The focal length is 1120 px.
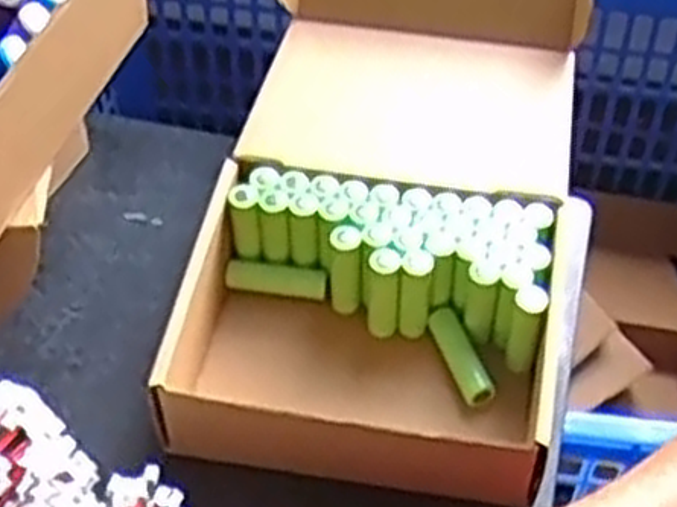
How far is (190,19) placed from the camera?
5.200 ft

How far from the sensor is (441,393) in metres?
0.52

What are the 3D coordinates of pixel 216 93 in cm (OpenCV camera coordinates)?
(-18.2, -24.0, 169.4)

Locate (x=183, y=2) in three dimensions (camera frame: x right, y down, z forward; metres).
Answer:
(-0.215, -0.348, 1.560)

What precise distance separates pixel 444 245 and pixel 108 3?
7.77 inches

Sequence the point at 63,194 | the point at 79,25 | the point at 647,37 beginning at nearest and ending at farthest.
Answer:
the point at 79,25 → the point at 63,194 → the point at 647,37

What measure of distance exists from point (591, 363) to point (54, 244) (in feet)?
2.98

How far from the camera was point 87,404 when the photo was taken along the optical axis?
51.5 cm

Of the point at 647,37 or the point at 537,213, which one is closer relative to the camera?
the point at 537,213

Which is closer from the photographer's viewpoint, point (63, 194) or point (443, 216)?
point (443, 216)

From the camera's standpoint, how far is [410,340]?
1.769 feet

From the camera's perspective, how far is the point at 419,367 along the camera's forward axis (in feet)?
1.75

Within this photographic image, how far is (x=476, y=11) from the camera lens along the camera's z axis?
0.69m

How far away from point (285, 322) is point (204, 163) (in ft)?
0.40

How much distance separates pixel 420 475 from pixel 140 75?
50.41 inches

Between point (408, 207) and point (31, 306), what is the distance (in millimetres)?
191

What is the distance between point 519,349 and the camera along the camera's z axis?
1.668 feet

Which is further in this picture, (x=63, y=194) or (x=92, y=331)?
(x=63, y=194)

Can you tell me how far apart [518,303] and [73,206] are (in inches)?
9.87

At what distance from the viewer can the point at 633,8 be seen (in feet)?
4.74

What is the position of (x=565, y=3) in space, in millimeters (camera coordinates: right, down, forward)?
(132, -146, 646)

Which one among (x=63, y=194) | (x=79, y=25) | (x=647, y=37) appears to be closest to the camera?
(x=79, y=25)

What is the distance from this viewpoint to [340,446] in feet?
1.52
